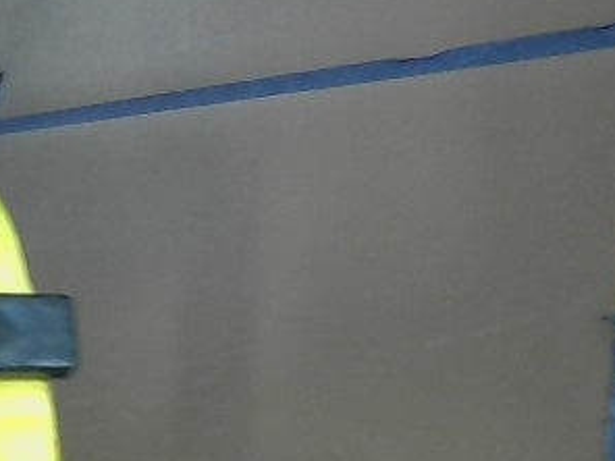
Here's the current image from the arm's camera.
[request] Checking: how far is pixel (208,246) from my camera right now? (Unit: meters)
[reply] 0.472 m
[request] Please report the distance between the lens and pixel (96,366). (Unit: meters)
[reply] 0.496 m
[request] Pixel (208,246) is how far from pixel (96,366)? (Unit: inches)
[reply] 3.6 in
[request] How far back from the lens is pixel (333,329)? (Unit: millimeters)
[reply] 420 mm
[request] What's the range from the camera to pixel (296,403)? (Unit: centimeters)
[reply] 42.1 cm
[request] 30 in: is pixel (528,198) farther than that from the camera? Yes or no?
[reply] No
